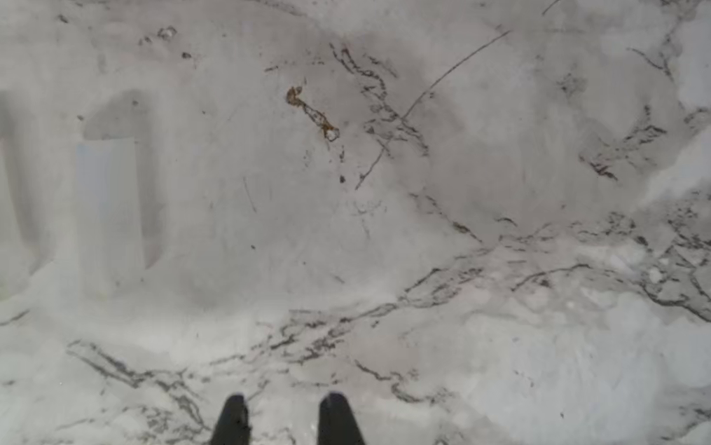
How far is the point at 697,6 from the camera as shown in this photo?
173mm

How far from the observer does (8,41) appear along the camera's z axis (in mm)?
101

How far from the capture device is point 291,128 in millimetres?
129

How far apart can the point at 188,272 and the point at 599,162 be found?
13.7cm

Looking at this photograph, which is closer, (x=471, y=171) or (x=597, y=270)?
(x=471, y=171)

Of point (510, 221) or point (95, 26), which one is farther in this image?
point (510, 221)

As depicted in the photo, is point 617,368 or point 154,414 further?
point 617,368

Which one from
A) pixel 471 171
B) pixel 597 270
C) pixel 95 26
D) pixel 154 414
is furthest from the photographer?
pixel 597 270

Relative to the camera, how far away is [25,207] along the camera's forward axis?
0.109 meters

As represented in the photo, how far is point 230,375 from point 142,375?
0.024 m

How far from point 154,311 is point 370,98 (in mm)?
82

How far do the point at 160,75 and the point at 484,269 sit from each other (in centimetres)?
11.2

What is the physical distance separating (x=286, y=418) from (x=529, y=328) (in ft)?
0.273

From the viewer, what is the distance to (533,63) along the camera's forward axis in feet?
0.504

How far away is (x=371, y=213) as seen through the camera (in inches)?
5.59

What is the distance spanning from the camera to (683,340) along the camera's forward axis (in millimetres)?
192

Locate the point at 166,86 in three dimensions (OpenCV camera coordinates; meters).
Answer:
(-0.050, -0.034, 0.116)

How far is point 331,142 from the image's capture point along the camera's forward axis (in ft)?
0.440

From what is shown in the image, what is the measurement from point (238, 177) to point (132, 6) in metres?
0.050

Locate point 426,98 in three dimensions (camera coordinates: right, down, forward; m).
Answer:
(0.021, -0.036, 0.143)

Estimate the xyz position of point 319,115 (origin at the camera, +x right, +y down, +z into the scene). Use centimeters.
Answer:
(-1.1, -2.9, 13.2)

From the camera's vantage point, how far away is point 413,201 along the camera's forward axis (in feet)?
0.480

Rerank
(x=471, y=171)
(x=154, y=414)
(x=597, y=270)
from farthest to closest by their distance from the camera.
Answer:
1. (x=597, y=270)
2. (x=471, y=171)
3. (x=154, y=414)
